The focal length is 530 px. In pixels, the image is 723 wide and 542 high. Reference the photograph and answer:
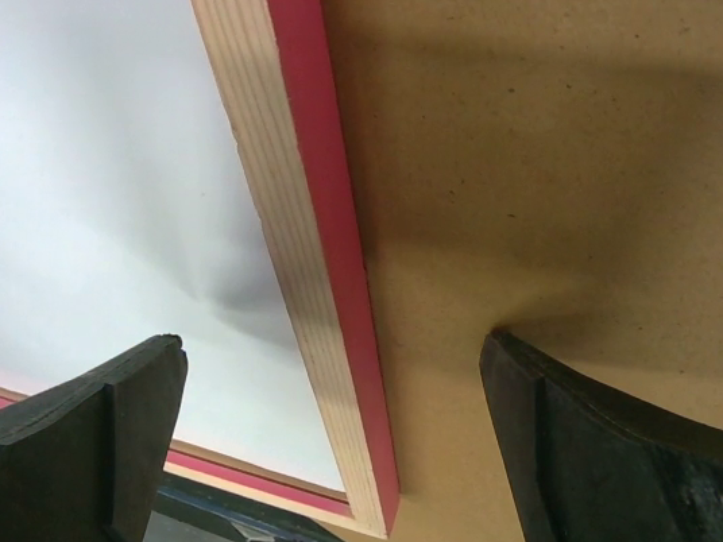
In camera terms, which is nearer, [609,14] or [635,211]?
[609,14]

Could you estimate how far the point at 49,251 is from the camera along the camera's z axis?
194 mm

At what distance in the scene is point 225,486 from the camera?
0.865 ft

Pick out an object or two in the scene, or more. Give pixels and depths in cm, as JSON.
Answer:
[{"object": "brown backing board", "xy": [567, 151], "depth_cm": 10.4}]

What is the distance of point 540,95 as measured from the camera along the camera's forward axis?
98 mm

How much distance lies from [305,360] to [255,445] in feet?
0.349

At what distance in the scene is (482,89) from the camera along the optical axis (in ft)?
0.328

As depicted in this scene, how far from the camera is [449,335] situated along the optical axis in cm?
15.4

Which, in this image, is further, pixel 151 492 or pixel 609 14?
pixel 151 492

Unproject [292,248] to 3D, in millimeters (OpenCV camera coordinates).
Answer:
(-16, -5, 124)

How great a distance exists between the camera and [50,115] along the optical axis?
0.145m

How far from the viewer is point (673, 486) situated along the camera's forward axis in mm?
61

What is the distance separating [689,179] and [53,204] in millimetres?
180

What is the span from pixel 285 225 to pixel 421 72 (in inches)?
1.74

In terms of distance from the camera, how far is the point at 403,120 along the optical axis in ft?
0.359

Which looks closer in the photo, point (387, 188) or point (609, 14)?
point (609, 14)

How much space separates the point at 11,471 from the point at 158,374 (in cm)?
5.5

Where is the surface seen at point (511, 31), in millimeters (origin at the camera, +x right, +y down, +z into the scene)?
(26, -41, 91)
